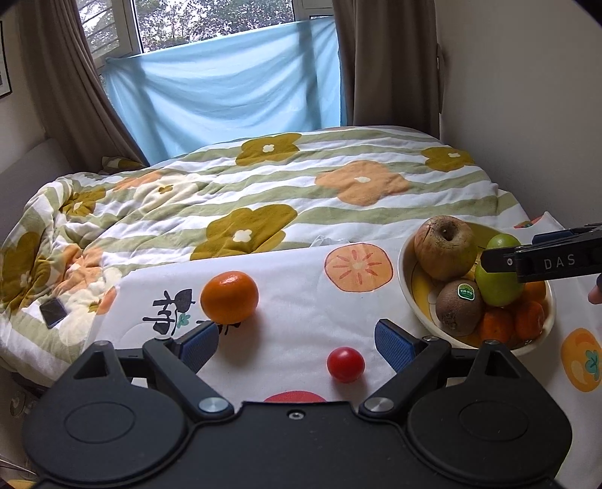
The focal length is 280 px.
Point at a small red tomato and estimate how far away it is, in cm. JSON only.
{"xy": [345, 364], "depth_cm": 22.7}
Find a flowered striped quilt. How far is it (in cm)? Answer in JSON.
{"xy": [354, 184], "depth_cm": 83.9}
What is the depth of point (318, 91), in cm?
136.1
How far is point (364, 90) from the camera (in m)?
1.209
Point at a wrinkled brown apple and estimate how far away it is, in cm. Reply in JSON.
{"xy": [446, 248], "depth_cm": 25.9}
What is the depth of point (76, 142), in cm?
118.2
